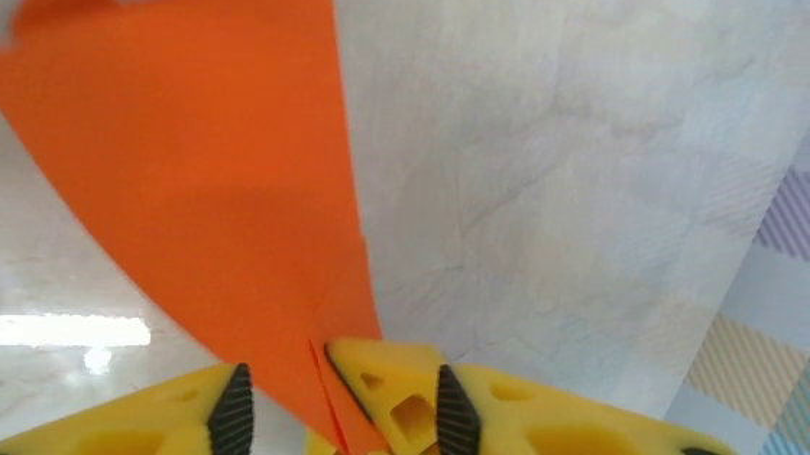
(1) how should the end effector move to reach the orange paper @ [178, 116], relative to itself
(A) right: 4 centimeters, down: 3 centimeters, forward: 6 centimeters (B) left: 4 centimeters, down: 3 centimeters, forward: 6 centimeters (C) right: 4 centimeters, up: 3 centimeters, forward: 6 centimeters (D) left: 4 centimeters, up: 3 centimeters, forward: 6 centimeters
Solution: D
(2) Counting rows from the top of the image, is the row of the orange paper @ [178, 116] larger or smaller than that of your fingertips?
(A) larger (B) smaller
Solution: B
